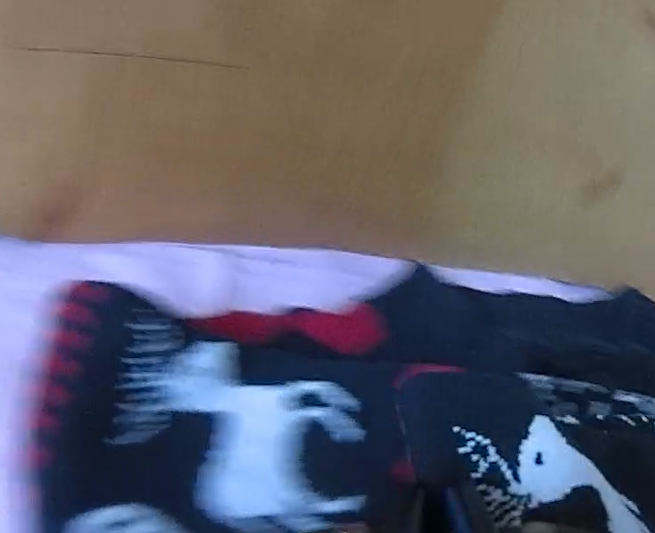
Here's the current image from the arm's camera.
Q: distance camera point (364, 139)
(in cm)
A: about 26.9 centimeters
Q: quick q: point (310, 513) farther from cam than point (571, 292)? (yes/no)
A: no
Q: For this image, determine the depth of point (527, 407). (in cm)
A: about 20.3 centimeters
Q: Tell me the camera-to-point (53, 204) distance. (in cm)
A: about 26.1 centimeters
